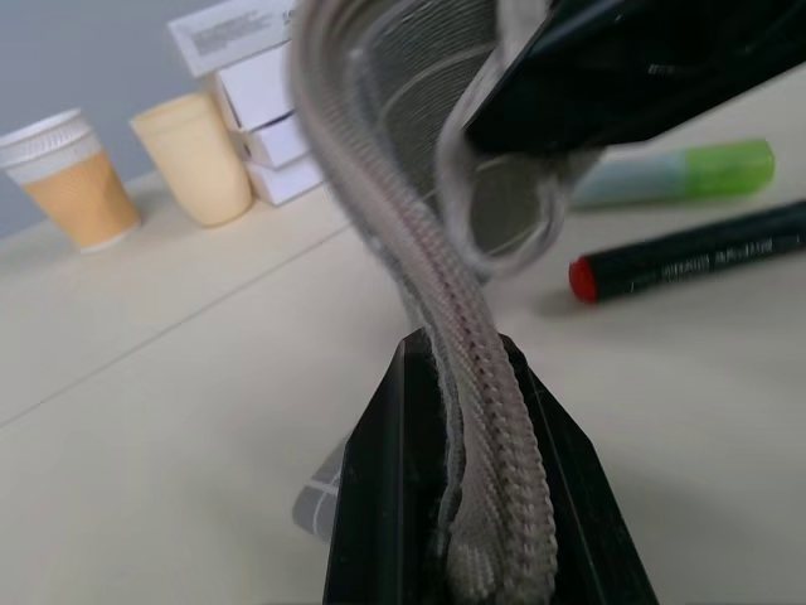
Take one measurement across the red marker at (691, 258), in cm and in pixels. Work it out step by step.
True span ≈ 1.7 cm
Edges: (684, 230), (696, 276)
Span in the image = sqrt((696 - 684)^2 + (276 - 230)^2) = 48 px
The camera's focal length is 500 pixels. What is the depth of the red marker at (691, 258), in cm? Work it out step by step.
Depth = focal length * true span / span in the image = 500 * 1.7 / 48 = 17.7 cm
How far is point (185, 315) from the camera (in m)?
0.272
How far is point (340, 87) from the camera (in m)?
0.080
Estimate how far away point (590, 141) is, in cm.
8.1
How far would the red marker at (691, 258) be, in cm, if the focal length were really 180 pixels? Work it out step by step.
Depth = focal length * true span / span in the image = 180 * 1.7 / 48 = 6.4 cm
